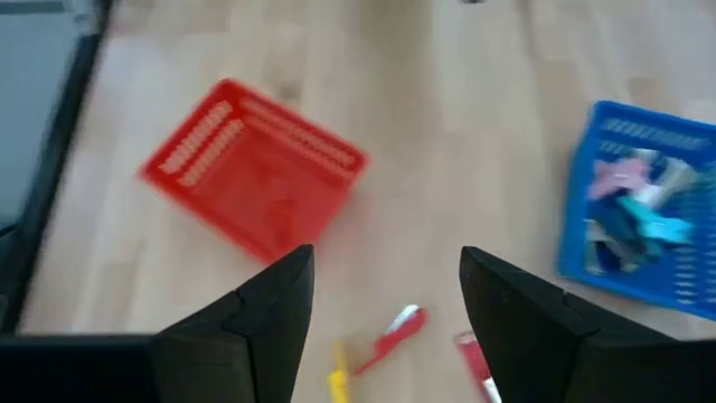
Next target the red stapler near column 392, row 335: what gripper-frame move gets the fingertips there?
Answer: Using the gripper's own axes, the move from the fingertips to the red stapler near column 392, row 335 is 17 mm to the right, 143 mm down and 134 mm forward.
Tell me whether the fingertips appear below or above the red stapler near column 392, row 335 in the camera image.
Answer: In the camera image, the fingertips are above the red stapler near column 392, row 335.
